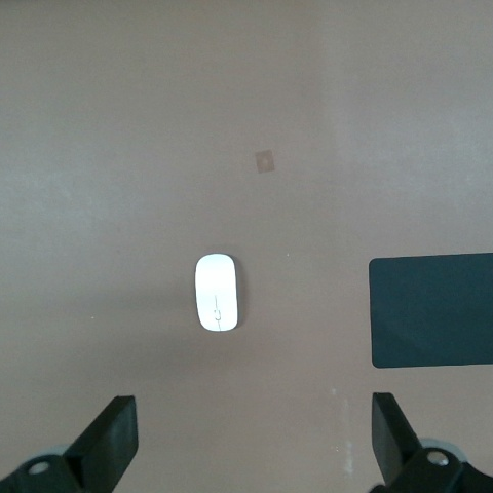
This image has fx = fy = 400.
end effector aim correction toward the mouse ... 8.6 centimeters left, 0.2 centimeters up
depth reading for the mouse ... 57.3 centimeters
